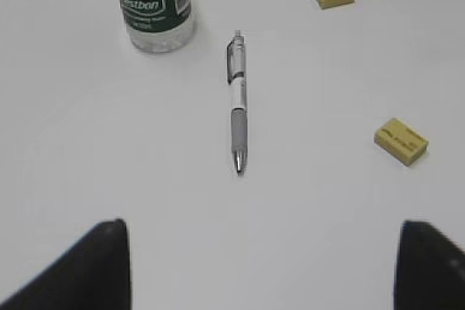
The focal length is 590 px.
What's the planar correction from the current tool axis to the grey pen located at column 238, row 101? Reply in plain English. In the end effector's frame, pointing the fingers straight at the grey pen located at column 238, row 101 calls for a shift of 1.2 cm left and 9.0 cm down.
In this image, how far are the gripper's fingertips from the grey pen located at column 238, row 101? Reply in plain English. From the end effector fingertips to the grey pen located at column 238, row 101 it is 34.0 cm.
